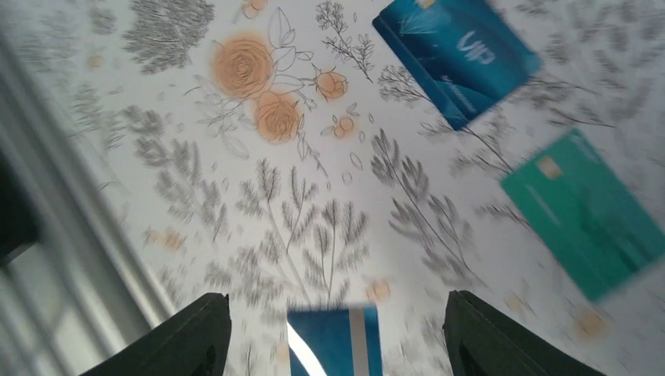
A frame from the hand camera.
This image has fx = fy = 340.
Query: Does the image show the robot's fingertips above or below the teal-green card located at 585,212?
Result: below
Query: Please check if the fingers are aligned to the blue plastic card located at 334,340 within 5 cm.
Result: no
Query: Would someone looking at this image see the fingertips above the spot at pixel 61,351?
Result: yes
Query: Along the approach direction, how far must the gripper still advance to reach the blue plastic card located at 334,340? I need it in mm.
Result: 68 mm
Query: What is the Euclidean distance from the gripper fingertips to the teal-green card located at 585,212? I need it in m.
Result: 0.166 m
